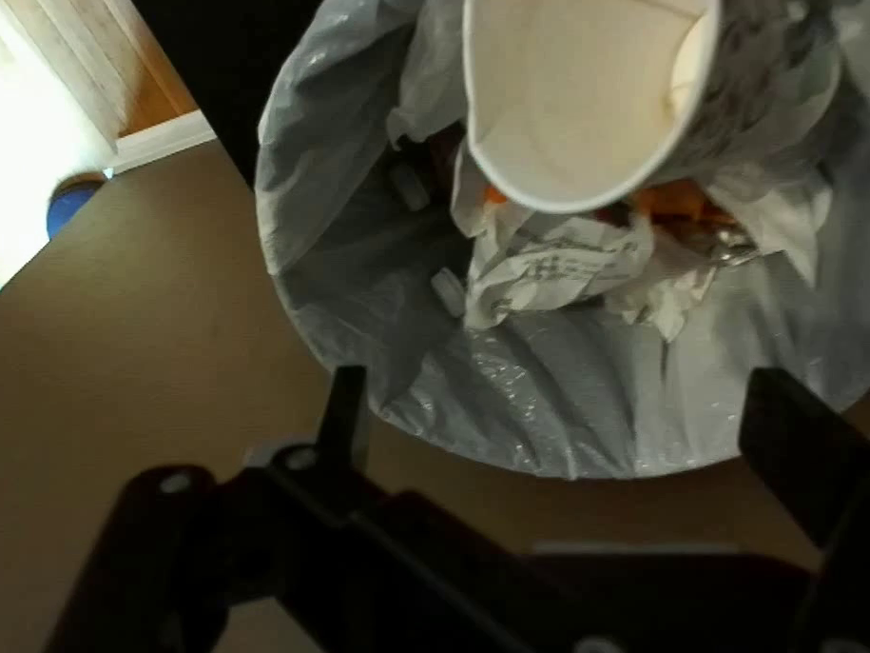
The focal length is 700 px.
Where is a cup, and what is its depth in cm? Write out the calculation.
Location: (581, 40)
Edges: (468, 94), (775, 94)
Size in the image = 775 - 468 = 307 px
Physical size ≈ 9.3 cm
Distance from the camera = focal length × physical size / size in the image = 700 × 9.3 / 307 = 21.2 cm
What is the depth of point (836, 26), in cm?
22.2
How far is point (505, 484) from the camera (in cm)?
44.3
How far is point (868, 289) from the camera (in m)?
0.292
